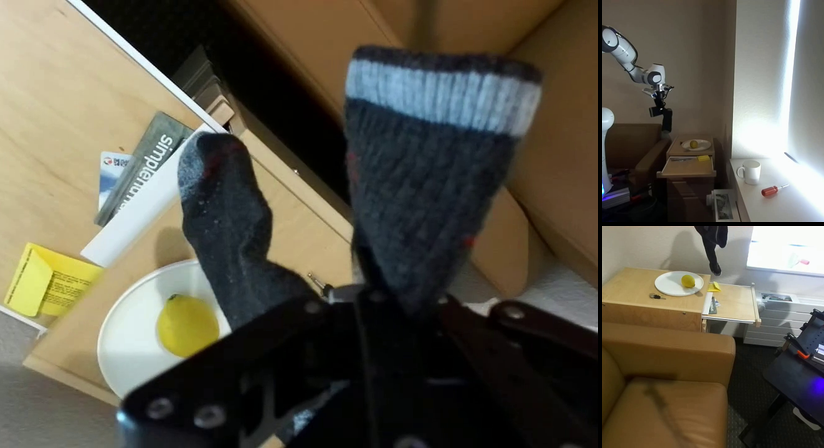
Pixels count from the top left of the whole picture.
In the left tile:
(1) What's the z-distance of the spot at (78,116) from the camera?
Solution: 0.475 m
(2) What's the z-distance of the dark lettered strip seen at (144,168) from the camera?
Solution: 0.513 m
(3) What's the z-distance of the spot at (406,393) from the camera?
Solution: 0.083 m
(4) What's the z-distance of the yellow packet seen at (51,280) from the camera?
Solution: 0.549 m
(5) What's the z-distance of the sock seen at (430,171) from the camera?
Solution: 0.109 m
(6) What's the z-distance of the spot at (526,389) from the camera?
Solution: 0.086 m
